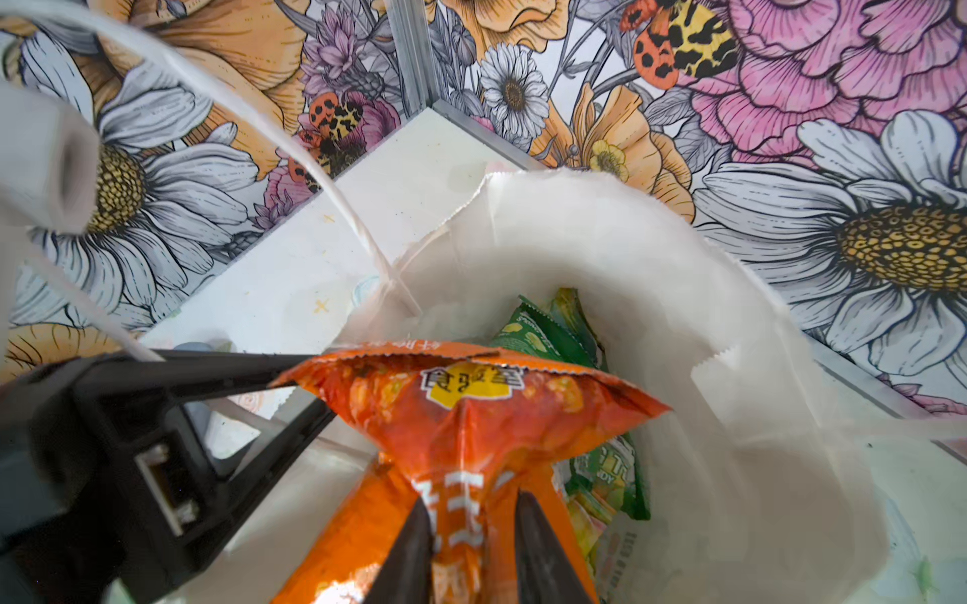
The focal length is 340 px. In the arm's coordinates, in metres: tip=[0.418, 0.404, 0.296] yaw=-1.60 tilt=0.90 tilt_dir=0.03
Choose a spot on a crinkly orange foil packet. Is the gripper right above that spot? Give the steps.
Crinkly orange foil packet: at (471, 413)
Going straight down, the gripper lands at: (470, 513)
Gap right in the picture: about 0.001 m
Gap up in the picture: about 0.023 m
Picture right, in the arm's axes = (cos(yaw), sin(yaw)) = (cos(-1.60), sin(-1.60)) = (-0.029, -1.000)
Picture up, in the arm's axes = (-sin(yaw), cos(yaw)) = (1.000, -0.029)
Move = gap right * picture right + gap up * picture up = 0.001 * (-0.029, -1.000) + 0.023 * (1.000, -0.029) = (0.023, -0.002) m
Goal = tip + move = (0.418, 0.404) + (0.023, -0.002) = (0.441, 0.402) m
Length of the move = sqrt(0.023^2 + (-0.002)^2) = 0.023 m
Lined up (within 0.02 m)? 0.023 >= 0.02, so no
